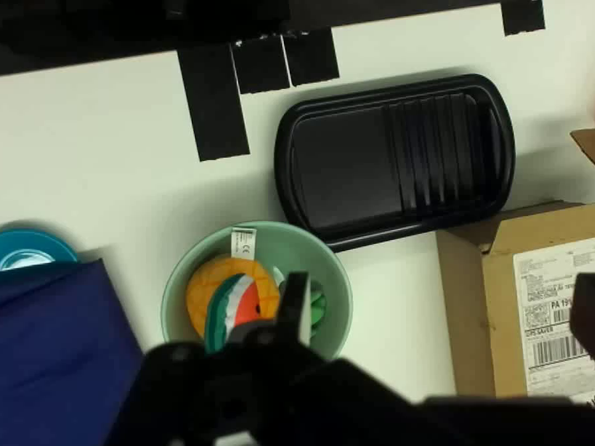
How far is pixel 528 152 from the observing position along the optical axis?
1.754 feet

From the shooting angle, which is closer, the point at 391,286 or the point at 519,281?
the point at 519,281

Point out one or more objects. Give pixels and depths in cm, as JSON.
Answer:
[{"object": "watermelon", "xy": [228, 313], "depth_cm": 39.2}, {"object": "black tray", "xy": [343, 174], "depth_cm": 50.5}]

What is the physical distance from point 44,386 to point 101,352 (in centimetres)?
6.0

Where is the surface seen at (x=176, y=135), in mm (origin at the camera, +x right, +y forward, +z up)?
(-116, 487, 85)

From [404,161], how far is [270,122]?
0.478ft

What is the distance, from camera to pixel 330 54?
0.49m

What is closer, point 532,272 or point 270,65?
point 532,272

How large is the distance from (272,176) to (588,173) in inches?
14.64

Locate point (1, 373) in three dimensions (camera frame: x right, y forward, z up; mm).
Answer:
(-273, 481, -140)

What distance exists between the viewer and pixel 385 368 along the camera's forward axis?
554 millimetres

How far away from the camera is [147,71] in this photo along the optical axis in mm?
473

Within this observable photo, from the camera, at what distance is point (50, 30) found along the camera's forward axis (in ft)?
3.42

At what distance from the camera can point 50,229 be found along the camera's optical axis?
0.49 m

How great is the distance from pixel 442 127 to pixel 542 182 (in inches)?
5.75

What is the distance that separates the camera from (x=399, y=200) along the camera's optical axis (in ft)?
1.69

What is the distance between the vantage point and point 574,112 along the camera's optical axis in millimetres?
534

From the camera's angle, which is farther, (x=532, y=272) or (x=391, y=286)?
(x=391, y=286)
